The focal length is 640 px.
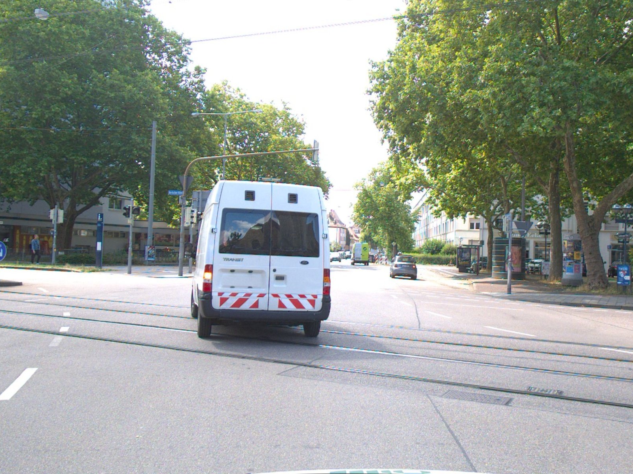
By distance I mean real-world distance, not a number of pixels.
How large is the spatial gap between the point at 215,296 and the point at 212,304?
0.11 meters

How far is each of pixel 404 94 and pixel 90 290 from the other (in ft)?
50.1

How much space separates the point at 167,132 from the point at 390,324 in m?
44.5

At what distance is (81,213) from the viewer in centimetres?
6184

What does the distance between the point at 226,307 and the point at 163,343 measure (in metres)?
1.11

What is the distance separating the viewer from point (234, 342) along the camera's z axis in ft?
30.9

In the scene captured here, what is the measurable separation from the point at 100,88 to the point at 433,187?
27324 mm

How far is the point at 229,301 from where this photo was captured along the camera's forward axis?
903 centimetres

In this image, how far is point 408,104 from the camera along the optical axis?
27524 mm

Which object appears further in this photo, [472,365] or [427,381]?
[472,365]

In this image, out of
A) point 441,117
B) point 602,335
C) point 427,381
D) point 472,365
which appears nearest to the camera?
point 427,381

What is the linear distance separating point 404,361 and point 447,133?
25382 mm

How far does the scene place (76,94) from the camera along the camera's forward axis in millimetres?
43926

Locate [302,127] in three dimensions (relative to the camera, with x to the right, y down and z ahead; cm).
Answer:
(-158, -1208, 7410)

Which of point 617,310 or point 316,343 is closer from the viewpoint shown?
point 316,343

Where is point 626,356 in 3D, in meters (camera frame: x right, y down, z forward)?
(4.53, 1.67, 9.17)

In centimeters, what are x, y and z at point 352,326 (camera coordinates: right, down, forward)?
(68, 159, 1191)

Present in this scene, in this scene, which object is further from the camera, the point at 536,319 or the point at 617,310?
the point at 617,310

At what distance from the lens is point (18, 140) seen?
144ft

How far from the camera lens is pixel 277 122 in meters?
74.6

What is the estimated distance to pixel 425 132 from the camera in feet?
109

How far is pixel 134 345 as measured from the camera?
9.12 m

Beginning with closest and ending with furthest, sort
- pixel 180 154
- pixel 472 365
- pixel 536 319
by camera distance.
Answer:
pixel 472 365 < pixel 536 319 < pixel 180 154
